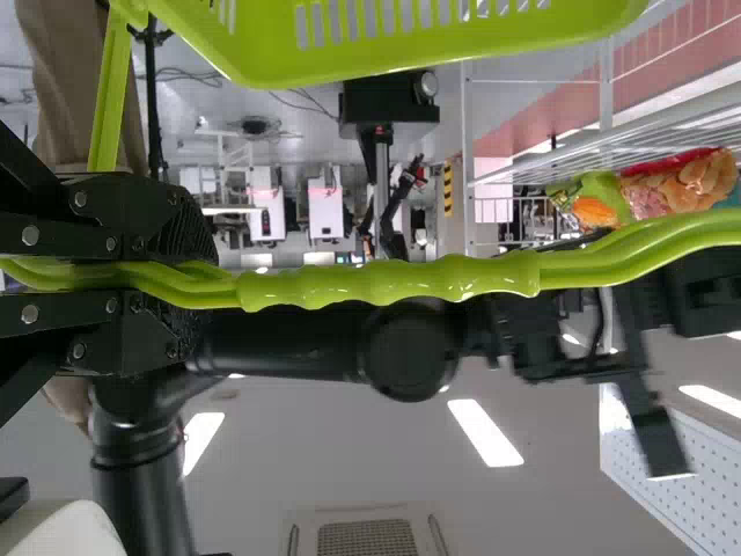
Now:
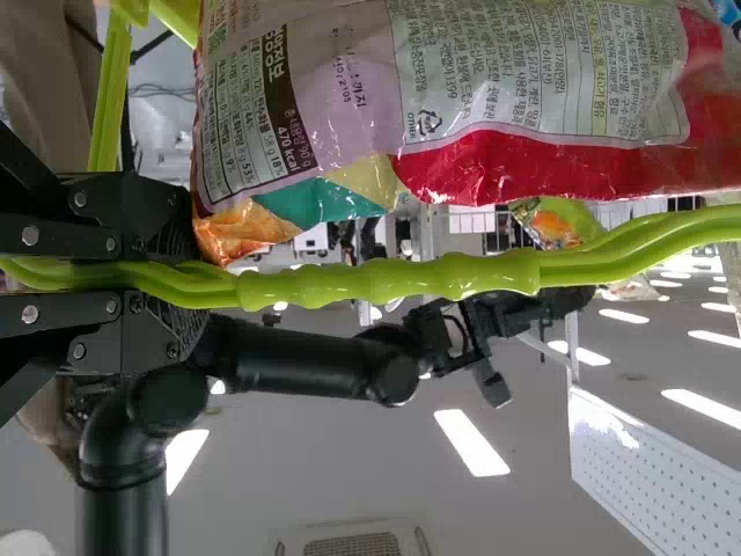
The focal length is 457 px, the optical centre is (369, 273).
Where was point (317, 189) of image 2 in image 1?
moved
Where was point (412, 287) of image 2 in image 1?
moved
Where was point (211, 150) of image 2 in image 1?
moved
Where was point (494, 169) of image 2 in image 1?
moved
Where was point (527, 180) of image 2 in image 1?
moved
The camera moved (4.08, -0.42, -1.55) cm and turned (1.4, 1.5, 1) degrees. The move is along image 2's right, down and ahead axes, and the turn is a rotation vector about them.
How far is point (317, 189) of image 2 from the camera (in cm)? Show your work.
Same point in image 1: it moved, so can't triangulate
Depth by eye ~ 15.7 cm
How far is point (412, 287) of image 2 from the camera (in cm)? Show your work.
Same point in image 1: it moved, so can't triangulate
Depth by eye ~ 14.7 cm
